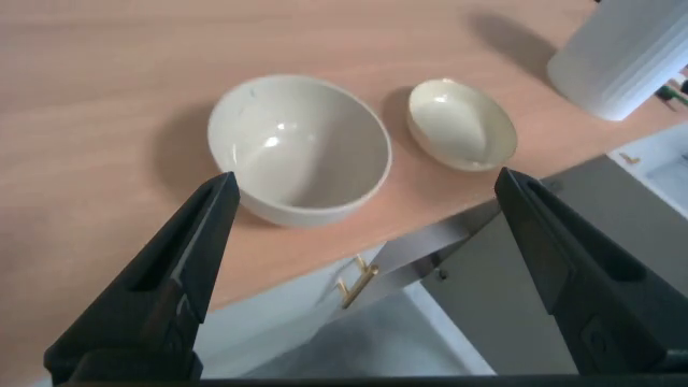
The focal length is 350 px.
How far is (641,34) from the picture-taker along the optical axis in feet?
1.47

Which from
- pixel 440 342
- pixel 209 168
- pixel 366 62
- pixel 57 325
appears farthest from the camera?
pixel 440 342

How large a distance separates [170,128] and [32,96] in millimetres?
111

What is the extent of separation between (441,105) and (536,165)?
0.14 m

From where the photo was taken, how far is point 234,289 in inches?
10.41

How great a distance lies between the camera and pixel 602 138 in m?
0.52

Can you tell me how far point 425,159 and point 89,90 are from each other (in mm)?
333

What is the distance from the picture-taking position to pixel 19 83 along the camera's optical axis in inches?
11.74

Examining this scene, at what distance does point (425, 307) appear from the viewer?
3.673 feet

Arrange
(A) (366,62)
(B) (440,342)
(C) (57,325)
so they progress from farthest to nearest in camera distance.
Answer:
1. (B) (440,342)
2. (A) (366,62)
3. (C) (57,325)

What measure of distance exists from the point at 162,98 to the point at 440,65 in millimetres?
365

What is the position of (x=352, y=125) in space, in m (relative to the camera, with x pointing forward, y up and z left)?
(0.326, 0.068, -0.007)

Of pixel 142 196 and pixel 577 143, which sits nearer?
pixel 142 196

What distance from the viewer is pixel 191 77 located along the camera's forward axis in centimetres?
35.6

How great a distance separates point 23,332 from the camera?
21.7 cm

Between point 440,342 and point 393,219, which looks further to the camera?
point 440,342

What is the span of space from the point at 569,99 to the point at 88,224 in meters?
0.64

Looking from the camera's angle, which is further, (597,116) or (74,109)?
(597,116)

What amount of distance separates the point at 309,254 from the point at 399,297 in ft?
2.89

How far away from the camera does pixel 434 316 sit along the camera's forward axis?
111.4 cm

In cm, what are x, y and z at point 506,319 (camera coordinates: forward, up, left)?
(86.3, -29.9, -40.2)

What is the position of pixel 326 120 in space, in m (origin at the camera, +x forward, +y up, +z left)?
(0.336, 0.074, 0.017)

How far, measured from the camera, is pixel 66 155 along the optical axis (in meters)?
0.28
